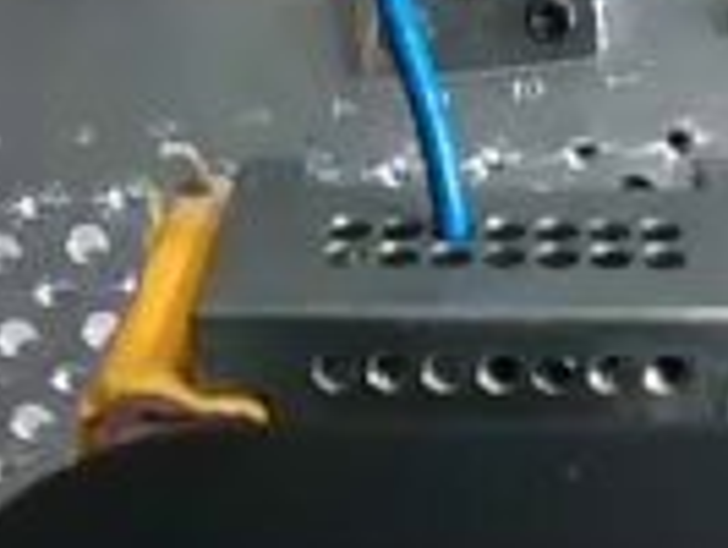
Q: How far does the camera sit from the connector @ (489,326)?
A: 10.8 cm.
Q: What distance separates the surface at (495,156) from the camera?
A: 36.6 cm.
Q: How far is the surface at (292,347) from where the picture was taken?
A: 11.1 cm.
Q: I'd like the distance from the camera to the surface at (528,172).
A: 36.5 cm.
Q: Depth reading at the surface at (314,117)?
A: 36.3 cm.
